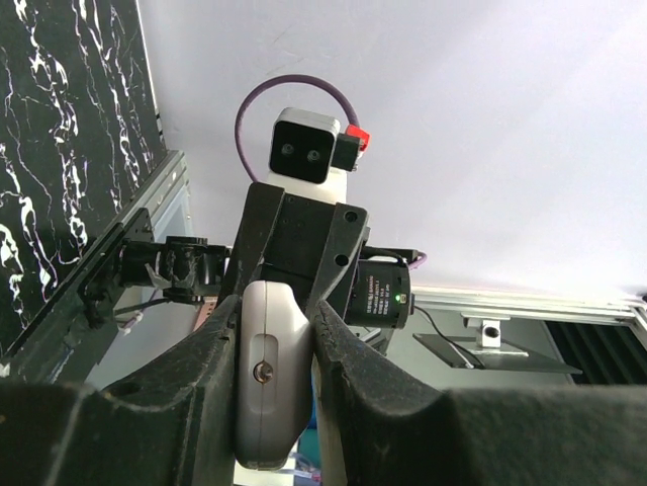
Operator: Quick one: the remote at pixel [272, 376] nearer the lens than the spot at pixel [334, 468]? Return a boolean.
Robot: false
